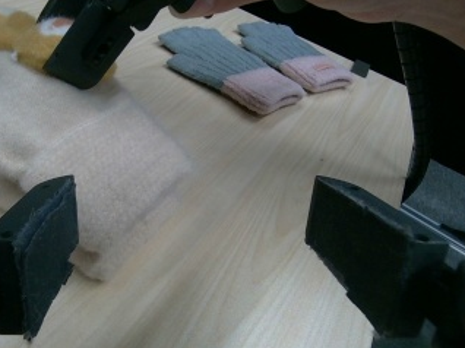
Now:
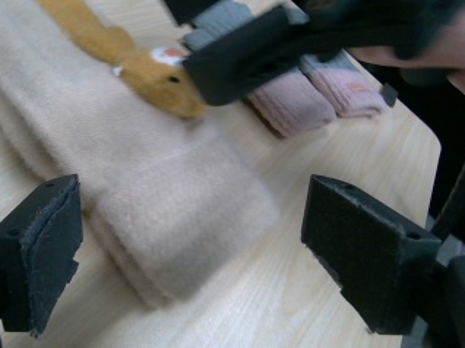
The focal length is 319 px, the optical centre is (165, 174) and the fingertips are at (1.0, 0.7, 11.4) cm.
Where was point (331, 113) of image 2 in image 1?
[298, 89]
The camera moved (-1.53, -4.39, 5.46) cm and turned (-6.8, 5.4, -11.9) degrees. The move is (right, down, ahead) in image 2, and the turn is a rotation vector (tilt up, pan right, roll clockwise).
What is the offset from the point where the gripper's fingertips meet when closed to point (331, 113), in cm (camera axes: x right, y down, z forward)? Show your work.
Same point in image 1: (298, 89)
Lens distortion: small
With the camera's turn undone = (298, 89) rotated by (6.8, -5.4, 11.9) degrees = (286, 78)
Parallax in x = 286 - 331 = -45 px
Pixels from centre = 286 - 165 = 121 px
Depth = (focal length × move right - pixels from centre × move ahead) / parallax = (319 × (-1.53) - 121 × 5.46) / (-45) = (-488.07 - 660.66) / (-45) = -1148.73 / (-45) = 25.5 cm
Right of the camera = (x - centre x) × depth / focal length = (331 - 165) × 25.5 / 319 = 13.3 cm
Down from the camera = (y - centre y) × depth / focal length = (113 - 174) × 25.5 / 319 = -4.9 cm
Offset = (right, down, depth) - fingertips = (13.3, -4.9, 25.5) - (1.0, 0.7, 11.4) = (12.3, -5.6, 14.1) cm
Would the fingertips close on that exact spot? no
